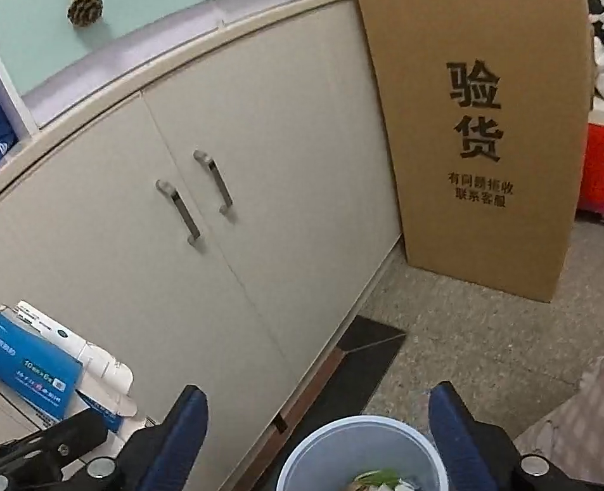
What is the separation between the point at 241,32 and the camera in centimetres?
51.4

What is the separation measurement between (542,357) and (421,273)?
418 millimetres

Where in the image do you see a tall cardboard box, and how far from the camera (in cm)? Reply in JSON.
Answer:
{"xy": [481, 120], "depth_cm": 69.6}

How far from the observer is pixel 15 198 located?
1.073ft

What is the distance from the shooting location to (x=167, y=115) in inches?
18.08

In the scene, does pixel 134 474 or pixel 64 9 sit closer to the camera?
pixel 134 474

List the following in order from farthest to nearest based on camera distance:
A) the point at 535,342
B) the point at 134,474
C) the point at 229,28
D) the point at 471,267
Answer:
1. the point at 471,267
2. the point at 535,342
3. the point at 229,28
4. the point at 134,474

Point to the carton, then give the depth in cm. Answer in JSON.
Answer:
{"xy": [25, 367], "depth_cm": 15.4}

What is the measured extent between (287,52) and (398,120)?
0.33 meters

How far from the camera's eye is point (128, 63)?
1.638 feet

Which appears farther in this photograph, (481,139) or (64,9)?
(481,139)

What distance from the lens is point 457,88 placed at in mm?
682

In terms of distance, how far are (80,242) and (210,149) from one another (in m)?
0.22

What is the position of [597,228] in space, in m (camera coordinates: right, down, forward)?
(0.932, -0.081, 0.984)

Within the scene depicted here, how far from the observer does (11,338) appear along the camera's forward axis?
0.16m

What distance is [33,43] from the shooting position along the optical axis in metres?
0.37

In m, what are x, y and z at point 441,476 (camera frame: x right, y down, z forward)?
(0.187, 0.307, 0.434)

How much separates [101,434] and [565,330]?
3.236ft

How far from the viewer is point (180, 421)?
0.304 ft
